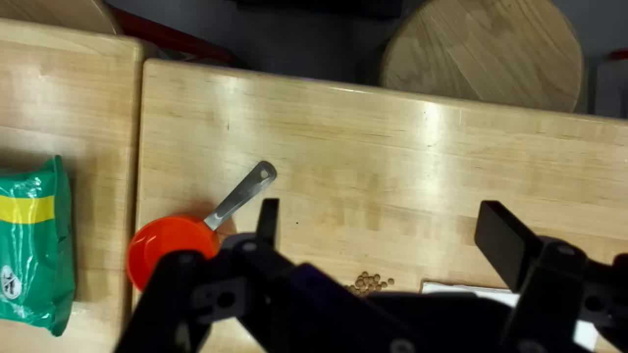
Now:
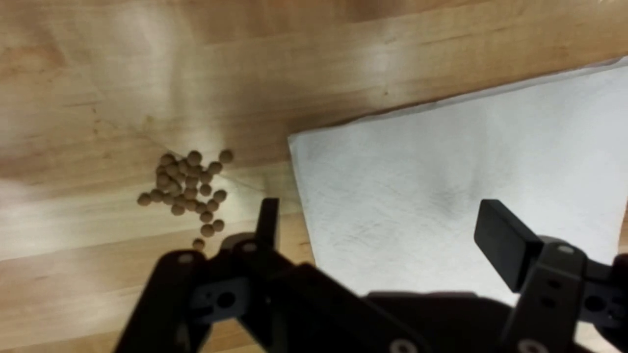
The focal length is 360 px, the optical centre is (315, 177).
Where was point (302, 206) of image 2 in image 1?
hidden
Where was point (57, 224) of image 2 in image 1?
hidden
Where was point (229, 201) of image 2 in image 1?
hidden
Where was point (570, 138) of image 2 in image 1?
hidden
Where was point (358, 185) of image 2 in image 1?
hidden
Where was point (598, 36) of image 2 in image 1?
hidden
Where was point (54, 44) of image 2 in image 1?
[344, 217]
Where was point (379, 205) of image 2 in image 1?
hidden
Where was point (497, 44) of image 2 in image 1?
hidden
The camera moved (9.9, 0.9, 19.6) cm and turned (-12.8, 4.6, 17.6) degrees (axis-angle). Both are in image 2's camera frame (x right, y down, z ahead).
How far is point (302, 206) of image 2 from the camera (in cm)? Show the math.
In image 1: hidden, so can't triangulate
Depth by eye ≈ 17.4 cm
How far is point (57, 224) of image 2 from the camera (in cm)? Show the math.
In image 1: hidden, so can't triangulate
Depth by eye ≈ 16.7 cm
